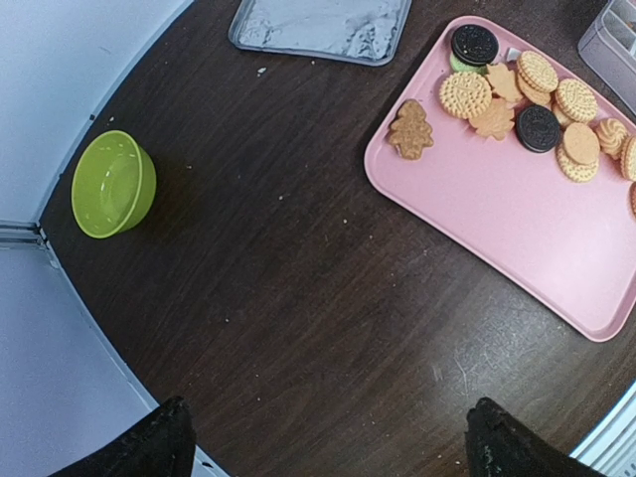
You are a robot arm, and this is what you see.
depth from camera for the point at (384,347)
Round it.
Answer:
Estimated at 11 inches.
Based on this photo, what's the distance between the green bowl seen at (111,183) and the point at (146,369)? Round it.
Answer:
Straight line: 9 inches.
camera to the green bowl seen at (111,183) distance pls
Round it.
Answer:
The depth is 13 inches.
